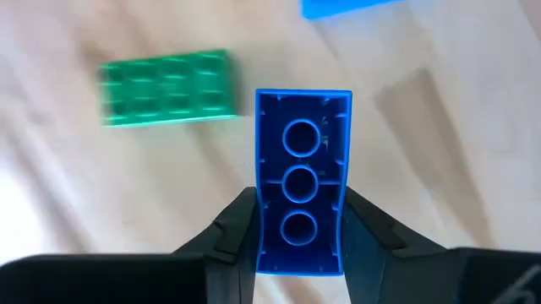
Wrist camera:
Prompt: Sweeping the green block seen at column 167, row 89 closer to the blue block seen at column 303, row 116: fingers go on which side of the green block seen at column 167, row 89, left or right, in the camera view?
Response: Left

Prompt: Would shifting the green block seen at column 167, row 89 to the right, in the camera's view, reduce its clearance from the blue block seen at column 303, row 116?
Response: Yes

